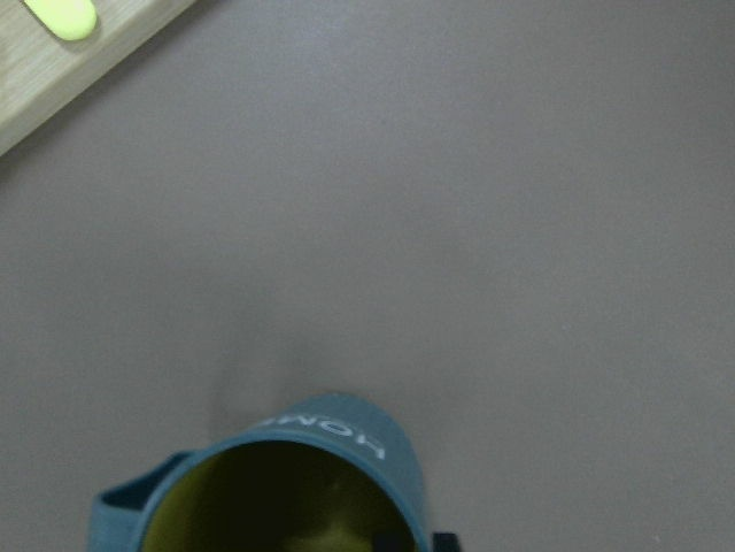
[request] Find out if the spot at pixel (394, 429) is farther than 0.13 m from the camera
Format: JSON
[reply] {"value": true}
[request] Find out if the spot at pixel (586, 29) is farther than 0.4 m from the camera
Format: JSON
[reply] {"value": false}
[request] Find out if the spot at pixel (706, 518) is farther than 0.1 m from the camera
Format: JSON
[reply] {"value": true}
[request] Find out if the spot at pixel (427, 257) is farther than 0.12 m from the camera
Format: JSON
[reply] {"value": true}
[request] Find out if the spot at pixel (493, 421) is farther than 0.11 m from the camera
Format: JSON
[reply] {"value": true}
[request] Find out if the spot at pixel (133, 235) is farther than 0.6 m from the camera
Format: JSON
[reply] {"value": false}
